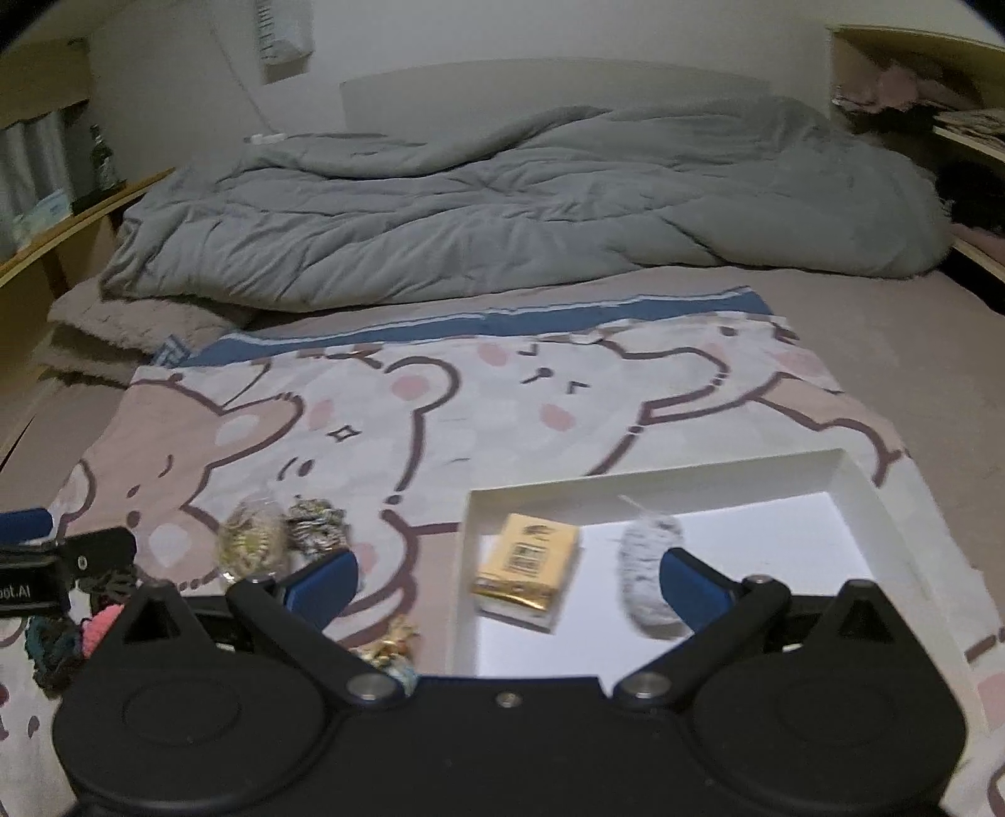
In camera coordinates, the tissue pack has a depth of 31.2 cm.
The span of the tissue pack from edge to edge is 6.1 cm.
